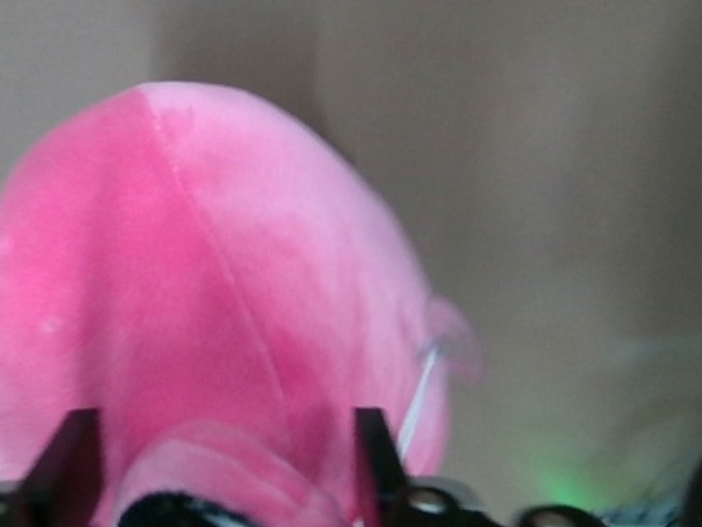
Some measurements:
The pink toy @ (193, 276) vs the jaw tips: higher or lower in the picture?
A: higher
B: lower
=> A
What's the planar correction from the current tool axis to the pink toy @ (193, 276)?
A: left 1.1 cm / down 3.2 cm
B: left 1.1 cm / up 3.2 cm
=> B
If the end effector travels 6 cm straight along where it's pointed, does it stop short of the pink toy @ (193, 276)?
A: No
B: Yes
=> A
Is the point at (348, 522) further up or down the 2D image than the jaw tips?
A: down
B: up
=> A
